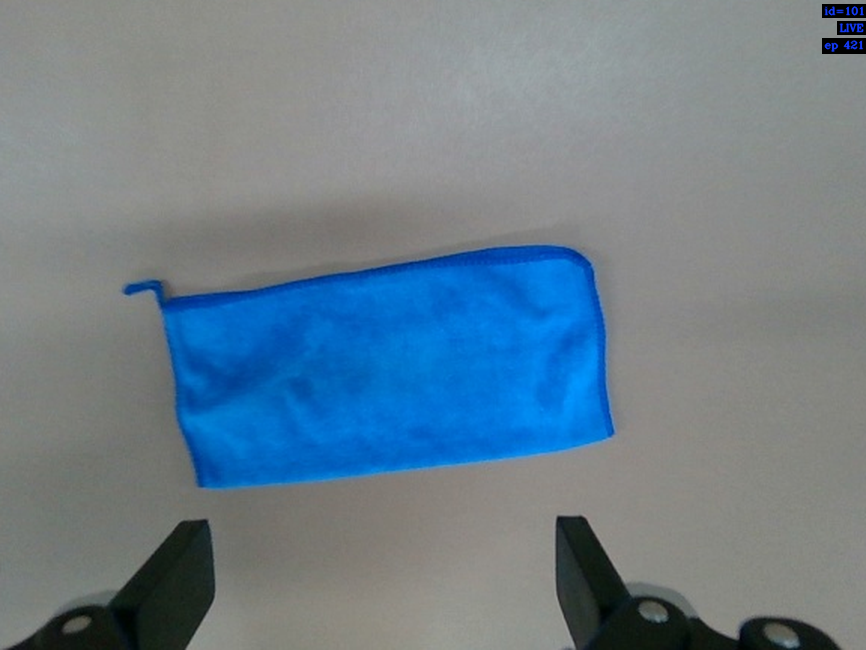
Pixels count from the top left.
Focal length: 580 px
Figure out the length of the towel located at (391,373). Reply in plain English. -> It measures roughly 29.7 cm.
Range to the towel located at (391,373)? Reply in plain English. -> It's about 40.5 cm away.
